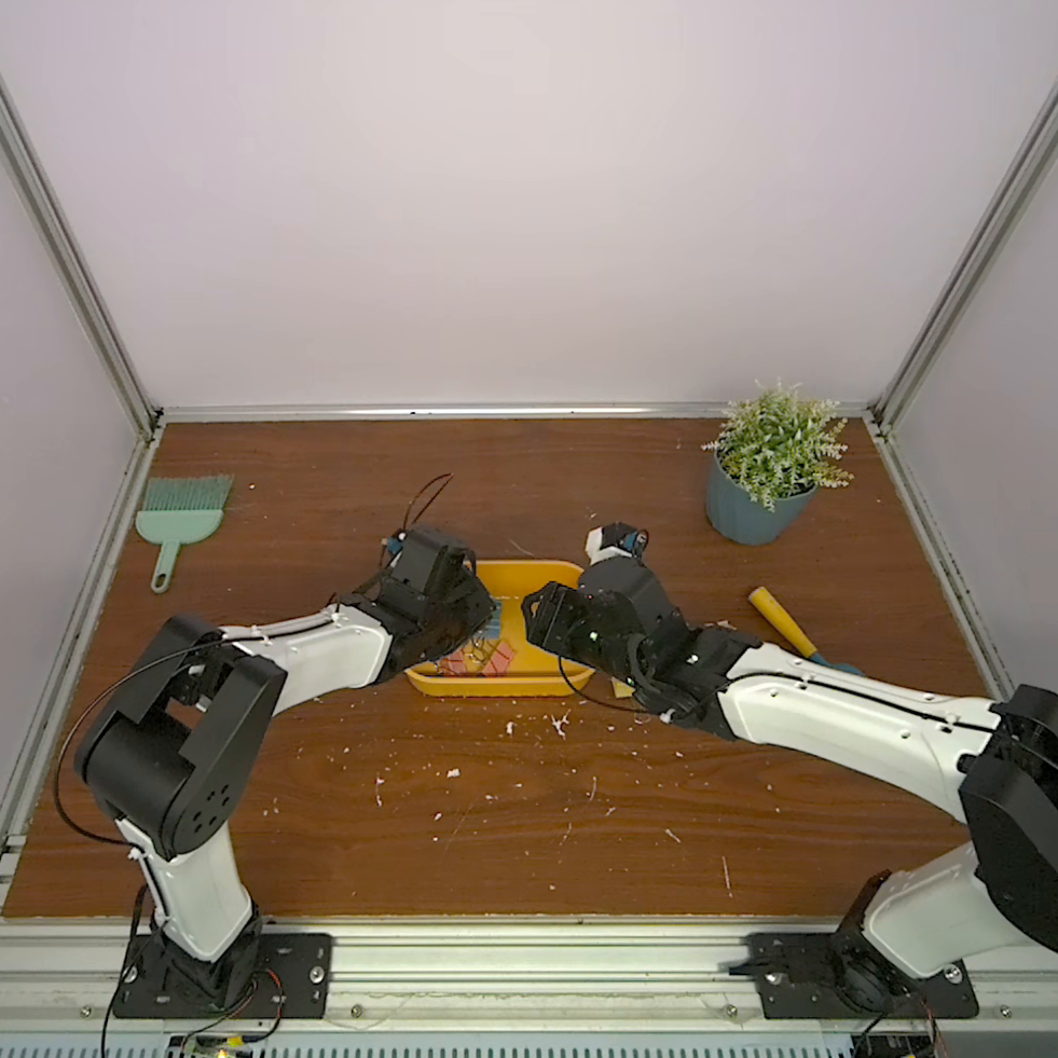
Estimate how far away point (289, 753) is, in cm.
89.5
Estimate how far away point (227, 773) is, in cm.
49.1
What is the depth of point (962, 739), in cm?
46.9
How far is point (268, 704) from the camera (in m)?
0.501
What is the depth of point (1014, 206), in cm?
97.0
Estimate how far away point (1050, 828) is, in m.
0.430
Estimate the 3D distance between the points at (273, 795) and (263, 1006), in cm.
19.7
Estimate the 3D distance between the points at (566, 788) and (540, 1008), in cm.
20.6
